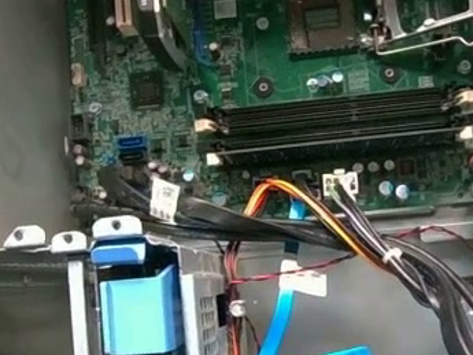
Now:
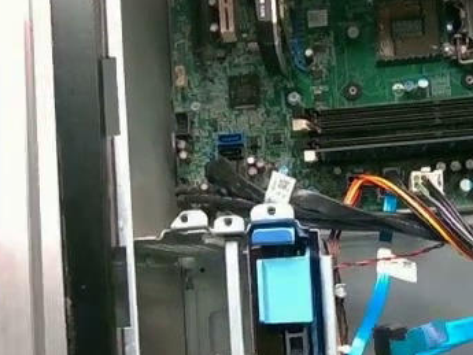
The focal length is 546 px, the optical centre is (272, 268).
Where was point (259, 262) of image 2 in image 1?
[104, 285]
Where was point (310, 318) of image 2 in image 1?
[164, 348]
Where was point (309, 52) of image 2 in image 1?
[213, 46]
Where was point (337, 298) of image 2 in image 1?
[232, 317]
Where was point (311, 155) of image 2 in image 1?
[214, 158]
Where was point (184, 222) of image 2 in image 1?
[19, 240]
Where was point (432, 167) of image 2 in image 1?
[347, 169]
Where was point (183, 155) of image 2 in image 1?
[79, 161]
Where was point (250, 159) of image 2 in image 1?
[151, 164]
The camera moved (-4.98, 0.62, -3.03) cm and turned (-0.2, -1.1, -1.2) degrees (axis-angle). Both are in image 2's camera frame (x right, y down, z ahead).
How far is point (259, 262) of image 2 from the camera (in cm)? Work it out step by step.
Same point in image 1: (104, 285)
Lens distortion: small
Corrected for the turn = (104, 285) rotated by (0.2, 1.1, 1.2) degrees = (115, 280)
Parallax in x = 115 - 259 = -144 px
Pixels from centre = 115 - 272 = -157 px
Depth = (focal length × move right - pixels from centre × move ahead) / parallax = (546 × (-4.98) - (-157) × (-3.03)) / (-144) = (-2719.08 - 475.71) / (-144) = -3194.79 / (-144) = 22.2 cm
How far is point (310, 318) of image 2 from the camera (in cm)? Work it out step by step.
Same point in image 1: (164, 348)
Lens distortion: small
Corrected for the turn = (164, 348) rotated by (0.2, 1.1, 1.2) degrees = (173, 344)
Parallax in x = 173 - 310 = -137 px
Pixels from centre = 173 - 272 = -99 px
Depth = (focal length × move right - pixels from centre × move ahead) / parallax = (546 × (-4.98) - (-99) × (-3.03)) / (-137) = (-2719.08 - 299.97) / (-137) = -3019.05 / (-137) = 22.0 cm
